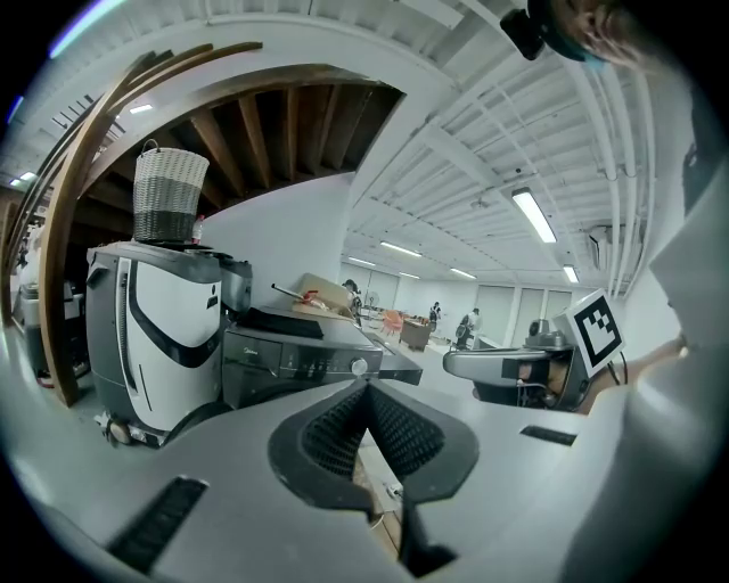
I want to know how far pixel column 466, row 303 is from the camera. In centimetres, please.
554.9
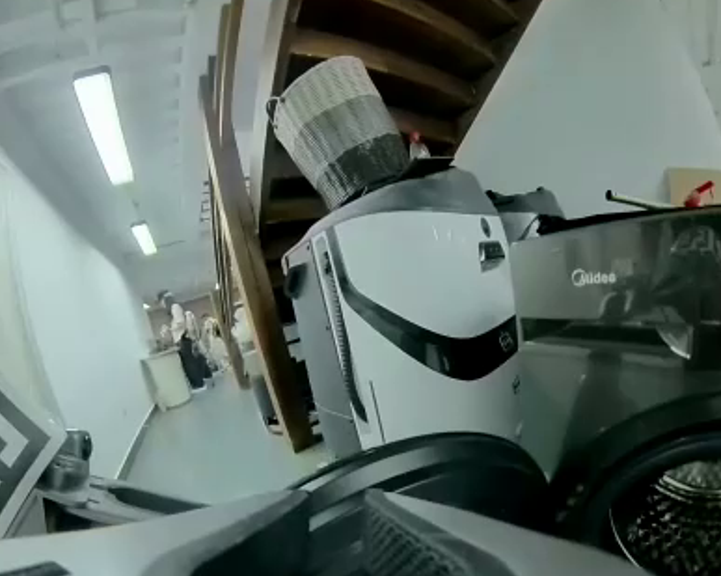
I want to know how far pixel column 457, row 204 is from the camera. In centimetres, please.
68.1
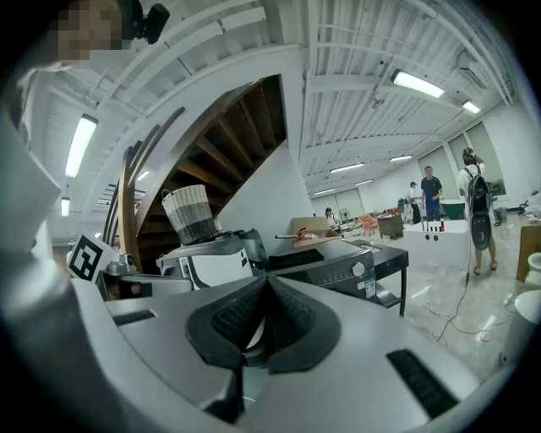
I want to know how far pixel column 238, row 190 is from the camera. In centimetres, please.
214.8
